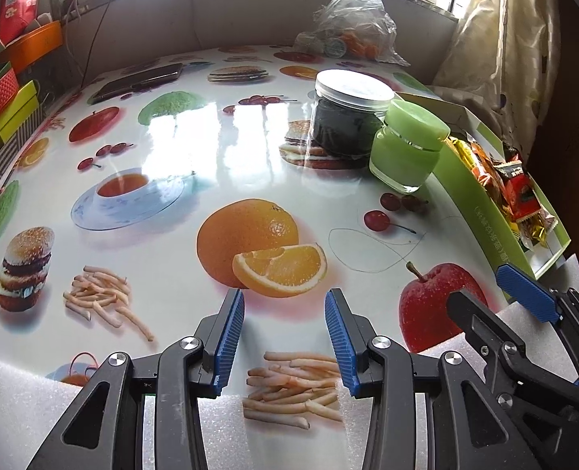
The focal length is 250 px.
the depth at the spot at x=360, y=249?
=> Approximately 15.7 cm.
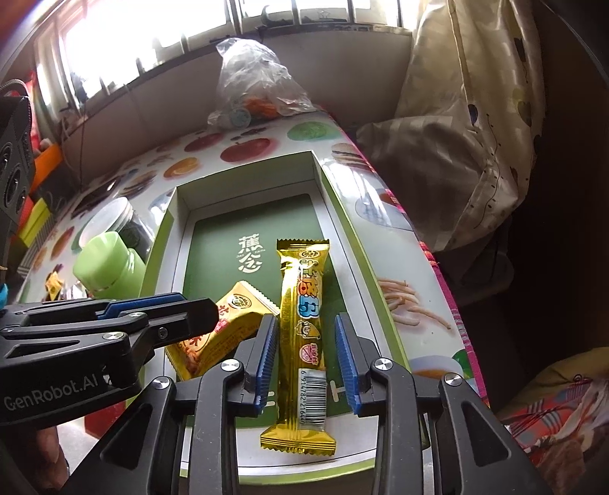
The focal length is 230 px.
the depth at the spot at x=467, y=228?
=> Approximately 37.8 cm.
